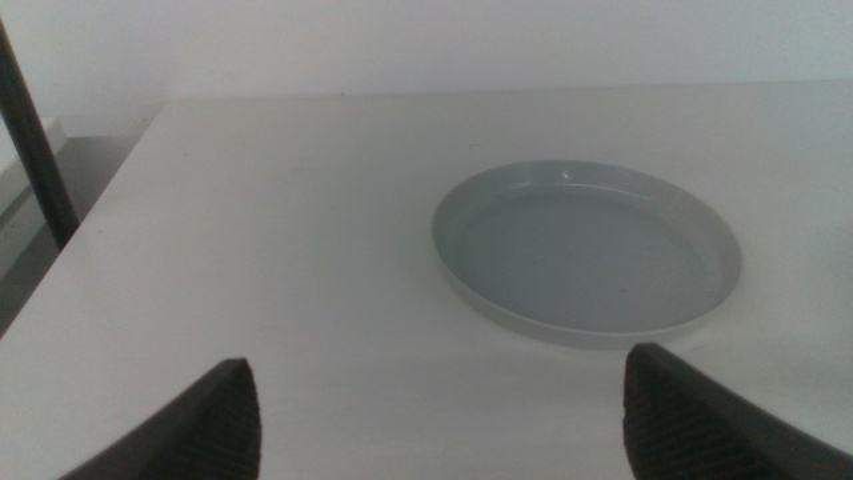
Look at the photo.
Is the dark pole @ column 32, row 134 on the gripper's right or left side?
Answer: left
How much reach is still needed along the approach axis to get level with the dark pole @ column 32, row 134?
Answer: 0.279 m
